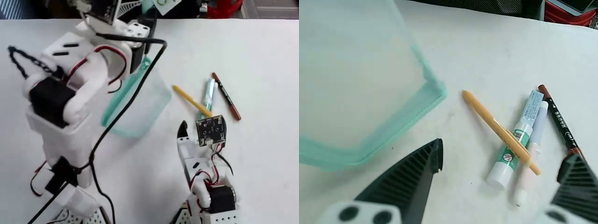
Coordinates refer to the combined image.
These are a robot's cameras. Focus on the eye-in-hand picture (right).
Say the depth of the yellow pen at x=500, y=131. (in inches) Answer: 9.2 in
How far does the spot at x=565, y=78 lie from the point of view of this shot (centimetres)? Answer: 33.0 cm
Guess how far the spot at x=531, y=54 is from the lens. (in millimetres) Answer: 357 mm
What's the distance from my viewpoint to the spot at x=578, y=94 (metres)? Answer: 0.313 m
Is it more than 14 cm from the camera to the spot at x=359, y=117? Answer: yes
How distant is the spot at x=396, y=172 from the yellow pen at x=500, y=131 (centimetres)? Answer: 15.5 cm
